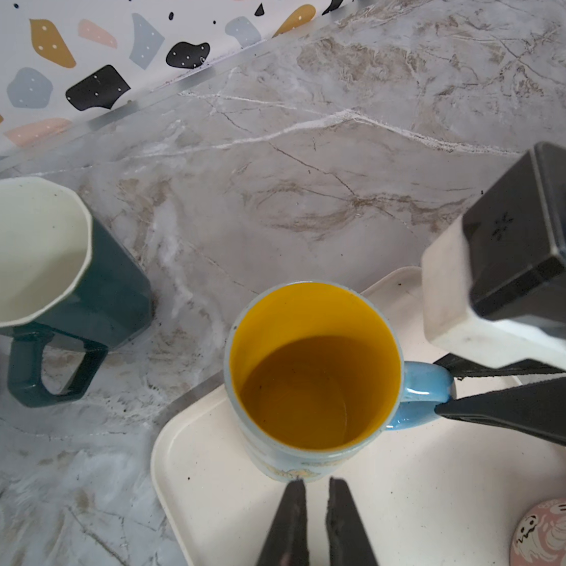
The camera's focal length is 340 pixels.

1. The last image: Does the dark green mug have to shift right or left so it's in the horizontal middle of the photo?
right
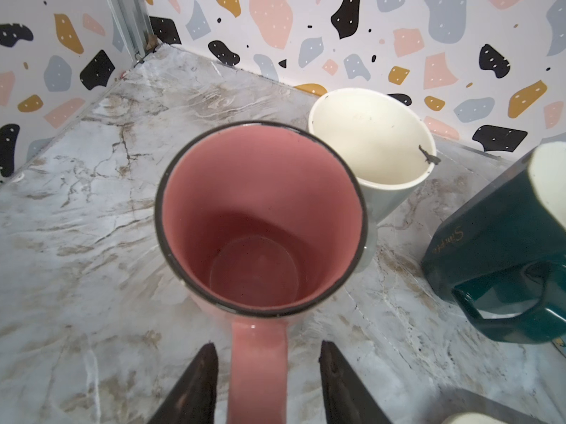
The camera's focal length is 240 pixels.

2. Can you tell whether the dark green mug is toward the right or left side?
right
